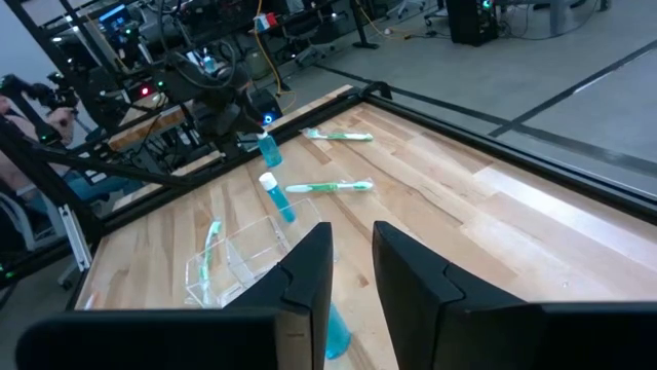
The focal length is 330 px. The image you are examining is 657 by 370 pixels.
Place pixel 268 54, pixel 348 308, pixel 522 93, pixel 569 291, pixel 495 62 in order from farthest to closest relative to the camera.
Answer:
pixel 268 54
pixel 495 62
pixel 522 93
pixel 348 308
pixel 569 291

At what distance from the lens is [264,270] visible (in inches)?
19.13

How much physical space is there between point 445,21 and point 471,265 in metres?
4.66

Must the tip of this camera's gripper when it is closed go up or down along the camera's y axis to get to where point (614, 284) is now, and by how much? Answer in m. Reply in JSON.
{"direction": "down", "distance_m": 0.075}

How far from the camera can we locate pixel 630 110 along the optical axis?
175.6cm

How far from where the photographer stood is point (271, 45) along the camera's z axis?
14.982ft

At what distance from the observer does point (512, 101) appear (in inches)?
88.25

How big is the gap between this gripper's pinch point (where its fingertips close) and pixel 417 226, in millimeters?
361

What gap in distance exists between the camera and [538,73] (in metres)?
2.43

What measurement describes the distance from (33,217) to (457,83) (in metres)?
3.13

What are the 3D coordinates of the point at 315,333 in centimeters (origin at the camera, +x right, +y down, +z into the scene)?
(-0.2, 2.9, 6.4)

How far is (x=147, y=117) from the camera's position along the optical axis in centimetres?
164.8

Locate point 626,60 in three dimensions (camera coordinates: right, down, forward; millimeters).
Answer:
(1953, -794, 2156)

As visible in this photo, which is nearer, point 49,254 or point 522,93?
point 49,254

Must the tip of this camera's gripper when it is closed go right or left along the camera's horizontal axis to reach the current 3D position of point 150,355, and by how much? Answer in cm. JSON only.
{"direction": "left", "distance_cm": 2.9}

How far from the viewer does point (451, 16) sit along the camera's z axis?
3370 millimetres

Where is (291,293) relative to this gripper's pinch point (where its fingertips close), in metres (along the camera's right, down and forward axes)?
(-0.017, 0.002, -0.047)

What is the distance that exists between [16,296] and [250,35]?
3957mm

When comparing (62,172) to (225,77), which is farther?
(62,172)

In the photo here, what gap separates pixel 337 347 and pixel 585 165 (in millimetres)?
1734

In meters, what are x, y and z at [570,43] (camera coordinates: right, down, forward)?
(1.931, -1.099, 2.623)

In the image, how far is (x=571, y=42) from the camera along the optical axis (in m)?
2.63

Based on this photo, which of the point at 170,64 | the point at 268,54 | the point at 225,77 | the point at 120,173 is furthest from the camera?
the point at 268,54

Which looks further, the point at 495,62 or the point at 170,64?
the point at 495,62

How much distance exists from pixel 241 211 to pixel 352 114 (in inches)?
14.61

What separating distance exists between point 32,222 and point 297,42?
3750 millimetres

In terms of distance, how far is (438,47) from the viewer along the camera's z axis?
11.827ft
